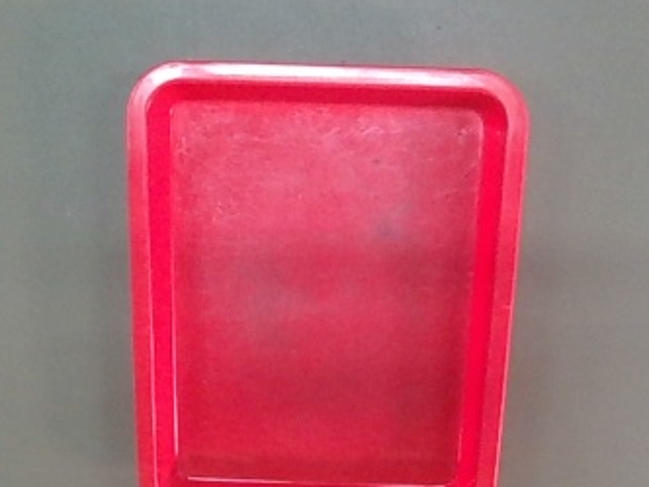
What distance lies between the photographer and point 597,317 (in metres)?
0.551

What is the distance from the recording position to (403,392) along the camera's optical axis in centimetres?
56.2

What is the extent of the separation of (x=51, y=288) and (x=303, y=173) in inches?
8.03

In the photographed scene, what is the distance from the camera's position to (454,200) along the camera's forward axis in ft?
1.774

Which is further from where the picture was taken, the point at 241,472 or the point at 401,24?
the point at 241,472

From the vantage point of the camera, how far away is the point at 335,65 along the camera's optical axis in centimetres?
53.0

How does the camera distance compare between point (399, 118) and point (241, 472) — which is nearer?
point (399, 118)

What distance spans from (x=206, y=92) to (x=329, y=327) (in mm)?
187

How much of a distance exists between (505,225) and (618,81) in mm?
126

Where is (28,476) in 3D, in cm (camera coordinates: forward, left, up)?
(57.7, 23.2, -18.2)

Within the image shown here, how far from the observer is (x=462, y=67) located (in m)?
0.528

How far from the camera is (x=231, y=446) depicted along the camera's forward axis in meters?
0.572

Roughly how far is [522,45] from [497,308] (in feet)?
0.586

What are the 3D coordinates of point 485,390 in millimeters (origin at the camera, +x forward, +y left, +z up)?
(538, -116, -106)

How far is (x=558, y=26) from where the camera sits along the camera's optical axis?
0.523 m

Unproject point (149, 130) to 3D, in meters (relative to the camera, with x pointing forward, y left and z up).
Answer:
(0.514, 0.117, 0.075)

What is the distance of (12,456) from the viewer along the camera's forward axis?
575mm

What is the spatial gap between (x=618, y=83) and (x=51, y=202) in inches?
15.94

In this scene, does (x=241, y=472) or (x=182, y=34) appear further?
(x=241, y=472)

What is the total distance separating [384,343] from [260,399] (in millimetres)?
103

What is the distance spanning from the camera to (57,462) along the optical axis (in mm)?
575
